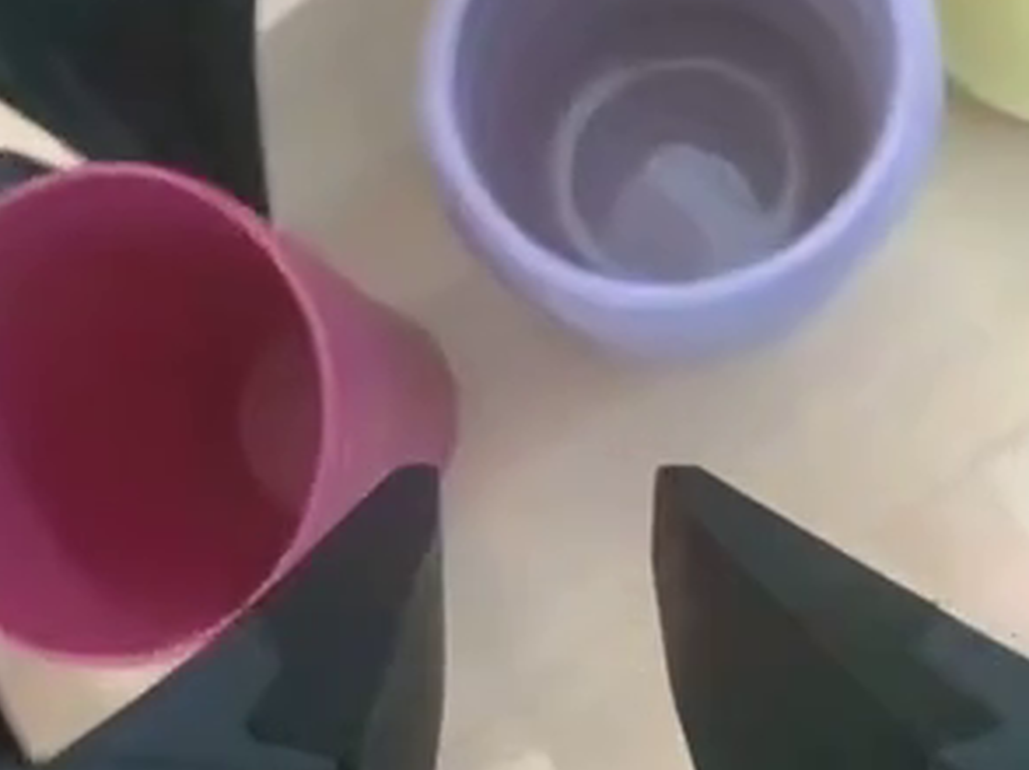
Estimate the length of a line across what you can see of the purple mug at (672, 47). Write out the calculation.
Actual size ≈ 9.1 cm
Opposite edges: (425, 47), (936, 47)
Apparent size = 936 - 425 = 511 px
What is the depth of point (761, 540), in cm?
8.6
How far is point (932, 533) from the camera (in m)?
0.41
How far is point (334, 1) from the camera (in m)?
0.32
